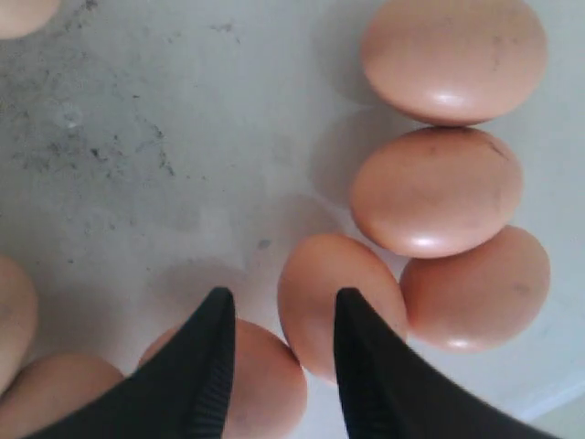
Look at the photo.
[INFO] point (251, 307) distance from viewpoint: 6.7 in.
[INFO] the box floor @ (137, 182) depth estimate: 5.6 in.
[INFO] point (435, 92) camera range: 4.8 in.
